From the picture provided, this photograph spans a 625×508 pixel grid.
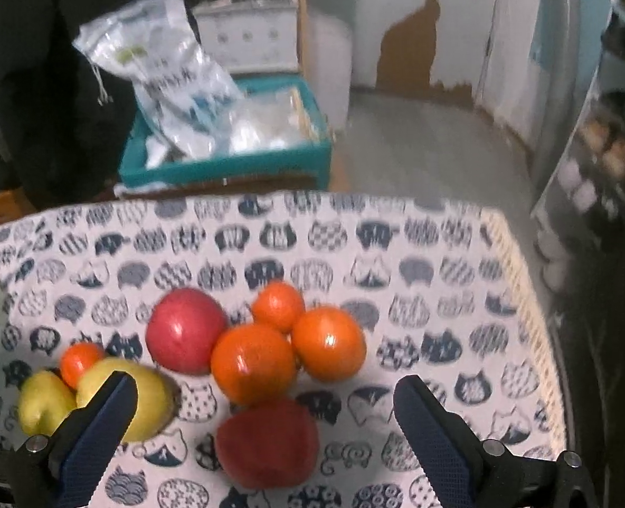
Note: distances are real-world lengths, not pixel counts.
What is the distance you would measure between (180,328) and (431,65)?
1682 mm

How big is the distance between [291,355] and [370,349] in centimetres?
8.6

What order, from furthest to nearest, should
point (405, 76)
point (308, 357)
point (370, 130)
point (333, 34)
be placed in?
point (405, 76) > point (370, 130) > point (333, 34) > point (308, 357)

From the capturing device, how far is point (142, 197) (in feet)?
1.587

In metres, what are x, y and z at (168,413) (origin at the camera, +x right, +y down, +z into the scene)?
(-0.111, 0.125, 0.217)

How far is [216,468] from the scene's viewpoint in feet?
0.686

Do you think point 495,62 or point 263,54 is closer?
point 263,54

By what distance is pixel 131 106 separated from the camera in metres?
0.533

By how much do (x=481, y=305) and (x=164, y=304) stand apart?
0.300 meters

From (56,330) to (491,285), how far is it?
46.9 cm

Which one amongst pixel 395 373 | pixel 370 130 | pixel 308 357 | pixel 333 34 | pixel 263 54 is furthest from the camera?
pixel 370 130

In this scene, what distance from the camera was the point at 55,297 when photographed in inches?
10.85

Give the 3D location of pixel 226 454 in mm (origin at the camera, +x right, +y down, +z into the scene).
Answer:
(-52, 130, 177)

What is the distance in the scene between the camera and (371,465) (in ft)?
0.720

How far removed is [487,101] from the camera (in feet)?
4.672

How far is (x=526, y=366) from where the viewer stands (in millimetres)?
255

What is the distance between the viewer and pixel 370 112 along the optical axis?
4.375ft

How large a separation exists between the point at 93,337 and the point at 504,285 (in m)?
0.437

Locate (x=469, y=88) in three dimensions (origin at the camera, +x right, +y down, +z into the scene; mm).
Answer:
(870, -894, 1450)

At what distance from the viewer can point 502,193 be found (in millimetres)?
1061

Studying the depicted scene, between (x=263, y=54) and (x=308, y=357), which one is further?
(x=263, y=54)

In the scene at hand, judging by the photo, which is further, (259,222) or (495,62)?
(495,62)

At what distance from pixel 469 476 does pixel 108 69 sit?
24.08 inches
